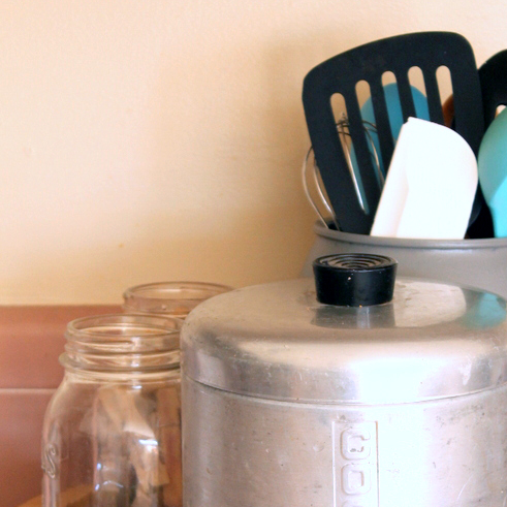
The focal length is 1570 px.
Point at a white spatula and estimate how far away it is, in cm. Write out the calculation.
Location: (428, 184)
Opposite edges: (412, 236), (444, 126)
Size in the image = √((444 - 412)² + (236 - 126)²) = 115 px
Real size ≈ 6.3 cm
Distance from the camera = focal length · real size / size in the image = 1570 · 6.3 / 115 = 86.0 cm
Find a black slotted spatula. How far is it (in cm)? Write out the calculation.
Location: (373, 74)
Opposite edges: (321, 178), (457, 35)
Size in the image = √((457 - 321)² + (178 - 35)²) = 197 px
Real size ≈ 11.1 cm
Distance from the camera = focal length · real size / size in the image = 1570 · 11.1 / 197 = 88.5 cm
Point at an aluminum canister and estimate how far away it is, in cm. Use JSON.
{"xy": [355, 477], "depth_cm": 73.4}
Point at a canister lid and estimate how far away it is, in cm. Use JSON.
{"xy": [354, 344], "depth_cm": 72.8}
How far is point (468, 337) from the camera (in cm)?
74.1
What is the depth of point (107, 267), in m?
1.015
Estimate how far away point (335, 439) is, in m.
0.731
